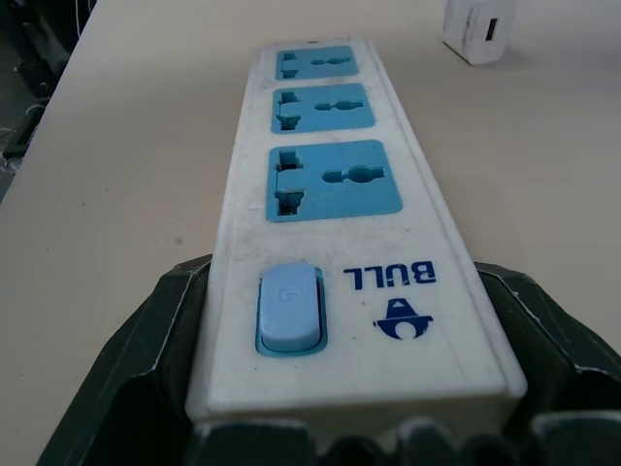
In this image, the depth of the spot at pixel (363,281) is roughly 0.072 meters.
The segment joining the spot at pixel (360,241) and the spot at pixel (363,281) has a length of 0.010 meters.
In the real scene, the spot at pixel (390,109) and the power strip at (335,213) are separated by 0.053 meters, point to point.
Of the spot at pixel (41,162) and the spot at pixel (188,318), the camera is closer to the spot at pixel (188,318).
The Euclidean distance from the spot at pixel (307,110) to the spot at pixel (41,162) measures 0.146 meters.
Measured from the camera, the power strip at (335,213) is 0.086 meters away.
